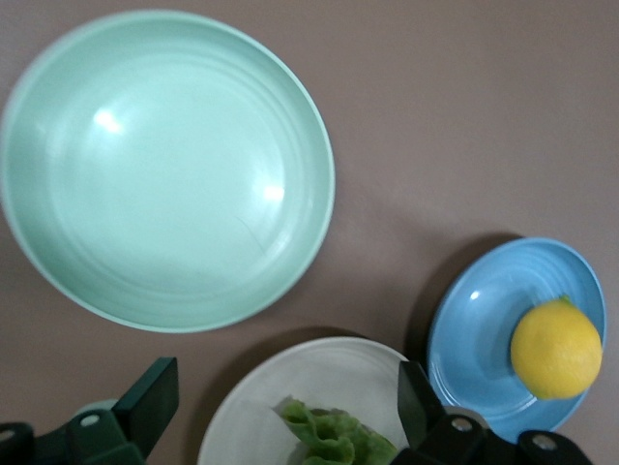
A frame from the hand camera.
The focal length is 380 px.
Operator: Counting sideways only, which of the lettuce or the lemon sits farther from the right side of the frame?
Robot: the lettuce
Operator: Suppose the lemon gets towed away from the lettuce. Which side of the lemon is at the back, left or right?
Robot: left
